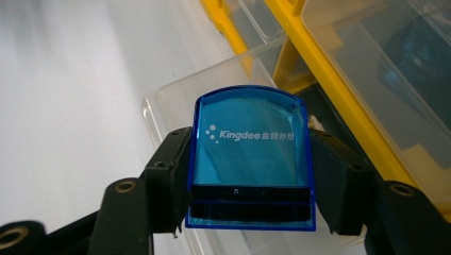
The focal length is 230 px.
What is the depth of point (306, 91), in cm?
22.6
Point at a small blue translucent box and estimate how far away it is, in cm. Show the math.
Pixel: (251, 182)
Edges: (250, 229), (253, 87)
Apparent span = √((253 − 250)² + (229 − 87)²) = 142 px
Actual span ≈ 5.1 cm
Distance from the camera = focal length × actual span ÷ apparent span = 230 × 5.1 ÷ 142 = 8.3 cm
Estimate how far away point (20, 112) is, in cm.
25.4
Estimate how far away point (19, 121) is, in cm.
25.0
